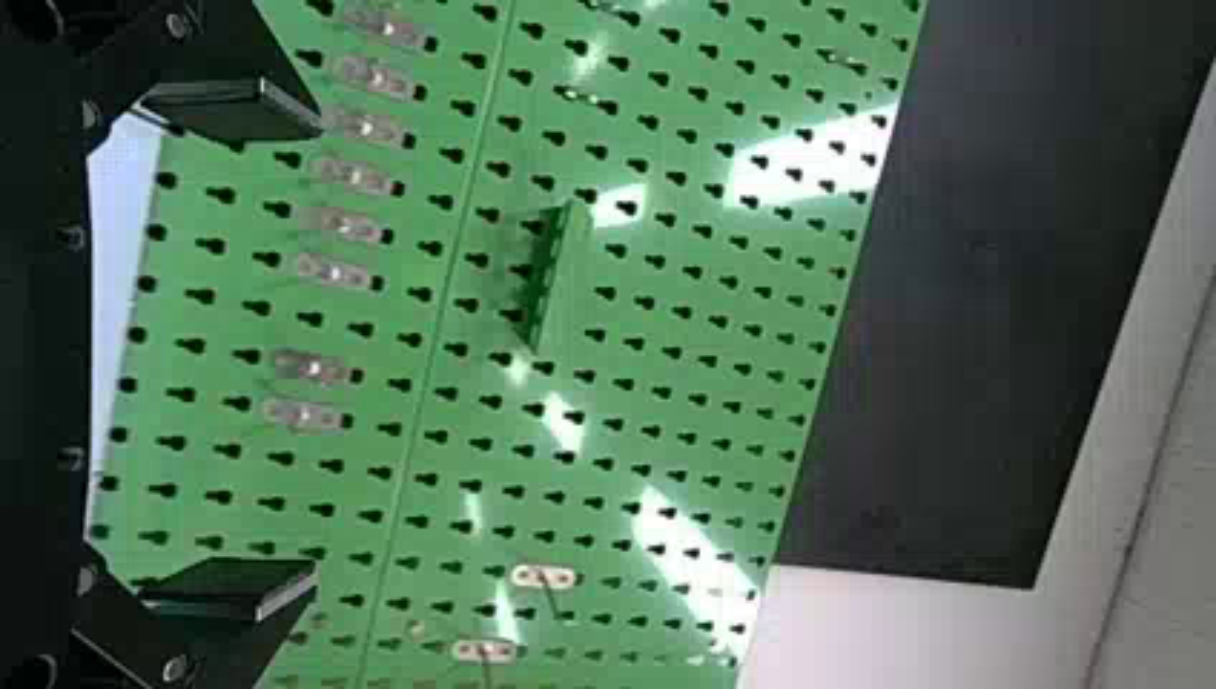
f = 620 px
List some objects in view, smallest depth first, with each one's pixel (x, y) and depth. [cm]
green pegboard: [532, 371]; 70.5 cm
black panel: [1036, 144]; 94.5 cm

